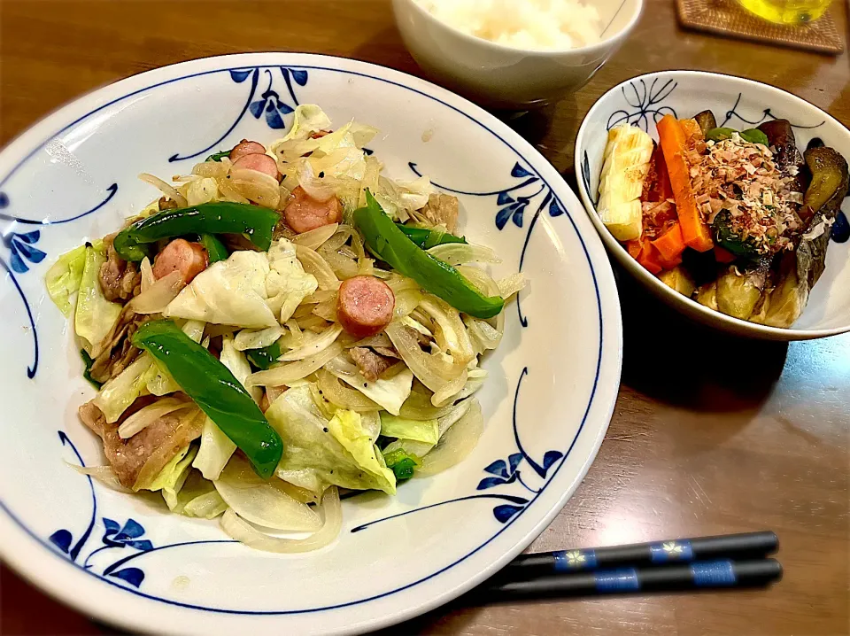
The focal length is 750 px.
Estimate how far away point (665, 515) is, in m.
0.324
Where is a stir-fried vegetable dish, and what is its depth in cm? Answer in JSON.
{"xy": [284, 335], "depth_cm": 30.5}
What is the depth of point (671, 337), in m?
0.370
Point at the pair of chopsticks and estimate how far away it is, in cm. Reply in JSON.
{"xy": [640, 569], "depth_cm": 30.0}
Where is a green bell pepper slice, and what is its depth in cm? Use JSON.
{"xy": [198, 224], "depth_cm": 30.6}
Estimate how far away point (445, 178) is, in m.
0.372
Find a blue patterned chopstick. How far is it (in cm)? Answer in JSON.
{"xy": [637, 580], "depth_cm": 29.8}
